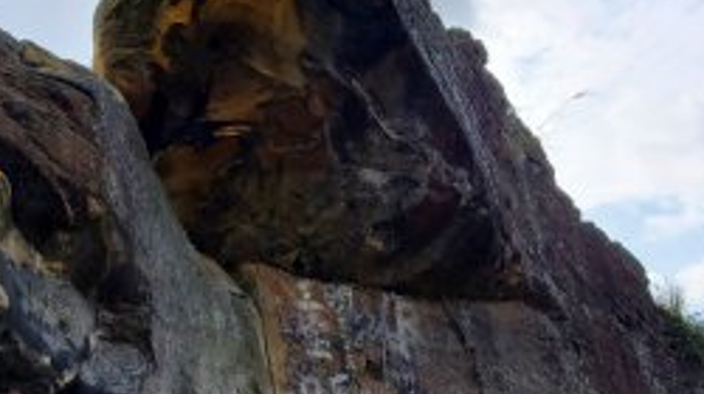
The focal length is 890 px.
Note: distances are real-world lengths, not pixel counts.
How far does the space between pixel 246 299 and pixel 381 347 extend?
1.57 metres

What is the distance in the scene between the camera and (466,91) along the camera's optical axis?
38.5 feet

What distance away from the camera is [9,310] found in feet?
17.5

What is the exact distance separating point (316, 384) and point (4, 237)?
3765mm

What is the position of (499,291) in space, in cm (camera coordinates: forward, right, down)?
(1094, 179, 114)

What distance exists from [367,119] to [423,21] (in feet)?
6.85

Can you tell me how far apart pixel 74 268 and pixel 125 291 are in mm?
504

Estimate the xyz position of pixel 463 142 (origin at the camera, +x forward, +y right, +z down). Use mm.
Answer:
(10364, 1280, -640)

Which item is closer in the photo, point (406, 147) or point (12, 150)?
point (12, 150)

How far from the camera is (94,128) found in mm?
6602

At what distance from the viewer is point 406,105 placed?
1006cm

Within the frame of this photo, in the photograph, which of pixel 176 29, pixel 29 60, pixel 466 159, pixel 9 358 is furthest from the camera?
pixel 466 159

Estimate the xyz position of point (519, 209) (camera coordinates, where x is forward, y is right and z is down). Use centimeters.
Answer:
(1196, 222, 16)

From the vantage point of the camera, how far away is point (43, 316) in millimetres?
5755

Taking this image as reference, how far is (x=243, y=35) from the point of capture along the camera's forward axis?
8.72 m

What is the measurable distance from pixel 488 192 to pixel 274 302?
313cm

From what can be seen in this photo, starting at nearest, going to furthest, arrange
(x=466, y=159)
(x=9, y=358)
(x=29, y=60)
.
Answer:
(x=9, y=358) < (x=29, y=60) < (x=466, y=159)

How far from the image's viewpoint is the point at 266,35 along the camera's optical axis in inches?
342

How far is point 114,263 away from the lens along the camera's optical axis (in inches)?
255

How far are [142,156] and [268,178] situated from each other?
71.3 inches

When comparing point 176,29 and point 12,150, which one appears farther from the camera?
point 176,29

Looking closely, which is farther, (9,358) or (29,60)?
(29,60)

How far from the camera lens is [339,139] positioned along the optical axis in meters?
9.34
